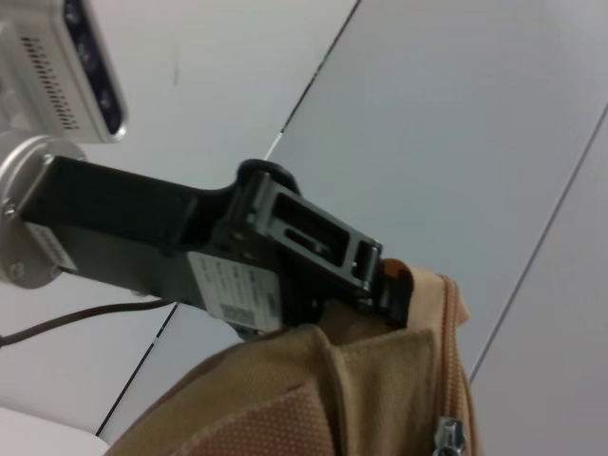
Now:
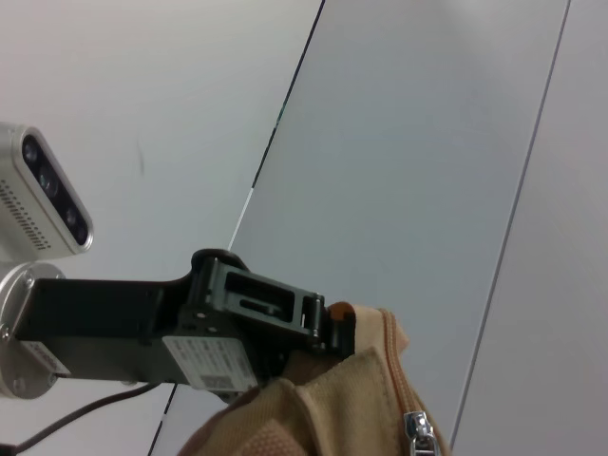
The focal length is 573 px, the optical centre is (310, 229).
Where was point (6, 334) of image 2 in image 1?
[10, 211]
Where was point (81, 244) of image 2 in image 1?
[112, 133]
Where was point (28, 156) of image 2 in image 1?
[70, 17]
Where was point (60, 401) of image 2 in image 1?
[57, 299]
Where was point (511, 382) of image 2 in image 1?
[529, 381]
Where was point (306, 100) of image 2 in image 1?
[369, 41]
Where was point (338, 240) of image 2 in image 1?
[373, 197]
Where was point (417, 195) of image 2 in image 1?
[469, 165]
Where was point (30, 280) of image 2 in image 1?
[48, 156]
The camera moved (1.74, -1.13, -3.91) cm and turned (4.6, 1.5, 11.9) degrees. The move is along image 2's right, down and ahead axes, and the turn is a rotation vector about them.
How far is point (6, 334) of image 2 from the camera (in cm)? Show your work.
In image 1: (10, 211)
Lens distortion: small
Without the rotation = (10, 211) rotated by (-4.6, -1.5, -11.9) degrees = (-3, 322)
Parallax in y = 322 − 334 = -12 px
Pixels from centre = 322 − 229 = 93 px
Depth = (focal length × move down − pixels from centre × move ahead) / parallax = (573 × (-1.13) − 93 × (-3.91)) / (-12) = (-647.49 − (-363.63)) / (-12) = -283.86 / (-12) = 23.7 cm
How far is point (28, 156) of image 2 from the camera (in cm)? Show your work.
In image 1: (70, 17)
Lens distortion: small
Without the rotation = (70, 17) rotated by (-4.6, -1.5, -11.9) degrees = (24, 120)
Parallax in y = 120 − 156 = -36 px
Pixels from centre = 120 − 229 = -109 px
Depth = (focal length × move down − pixels from centre × move ahead) / parallax = (573 × (-1.13) − (-109) × (-3.91)) / (-36) = (-647.49 − 426.19) / (-36) = -1073.68 / (-36) = 29.8 cm
